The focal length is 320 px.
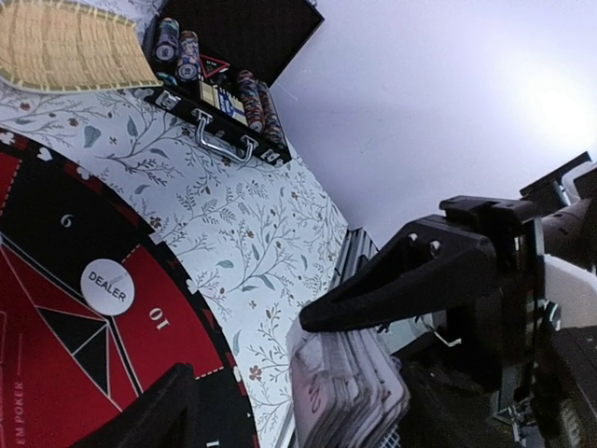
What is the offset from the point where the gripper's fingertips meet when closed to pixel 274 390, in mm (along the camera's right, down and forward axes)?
(-23, 132, 215)

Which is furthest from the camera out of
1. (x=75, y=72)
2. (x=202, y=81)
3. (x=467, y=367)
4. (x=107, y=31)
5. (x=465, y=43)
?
(x=465, y=43)

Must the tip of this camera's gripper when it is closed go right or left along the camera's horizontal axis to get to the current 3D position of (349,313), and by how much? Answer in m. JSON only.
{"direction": "right", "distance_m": 0.019}

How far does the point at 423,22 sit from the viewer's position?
54.7cm

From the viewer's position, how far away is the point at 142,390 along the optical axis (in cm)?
19.9

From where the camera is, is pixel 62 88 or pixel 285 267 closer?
pixel 62 88

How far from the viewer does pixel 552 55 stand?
0.481 metres

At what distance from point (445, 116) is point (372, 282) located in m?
0.630

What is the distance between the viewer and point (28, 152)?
201 millimetres

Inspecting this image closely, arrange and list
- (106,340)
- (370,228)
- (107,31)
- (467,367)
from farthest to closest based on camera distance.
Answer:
1. (370,228)
2. (107,31)
3. (106,340)
4. (467,367)

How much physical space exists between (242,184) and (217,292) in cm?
18.5

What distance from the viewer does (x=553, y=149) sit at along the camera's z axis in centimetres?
57.5

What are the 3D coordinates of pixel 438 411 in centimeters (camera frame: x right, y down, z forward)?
(3.5, 4.6, 6.2)

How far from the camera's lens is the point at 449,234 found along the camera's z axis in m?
0.118

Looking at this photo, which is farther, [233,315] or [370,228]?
[370,228]

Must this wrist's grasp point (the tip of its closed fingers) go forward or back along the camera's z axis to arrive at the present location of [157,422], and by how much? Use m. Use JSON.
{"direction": "back", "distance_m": 0.031}

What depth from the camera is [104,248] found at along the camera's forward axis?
0.233 m

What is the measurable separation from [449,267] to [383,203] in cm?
67.4

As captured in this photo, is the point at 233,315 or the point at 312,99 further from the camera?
the point at 312,99

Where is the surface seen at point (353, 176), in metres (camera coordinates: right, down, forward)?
(0.136, -0.102, 0.746)

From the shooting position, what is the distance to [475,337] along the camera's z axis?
119 mm

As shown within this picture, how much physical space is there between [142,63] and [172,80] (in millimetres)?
45

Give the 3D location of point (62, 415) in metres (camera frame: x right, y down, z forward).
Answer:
(-0.153, 0.128, 0.141)

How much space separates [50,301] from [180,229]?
6.32 inches

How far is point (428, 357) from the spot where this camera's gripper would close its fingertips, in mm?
71

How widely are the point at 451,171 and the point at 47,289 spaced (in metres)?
0.756

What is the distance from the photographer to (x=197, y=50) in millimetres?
449
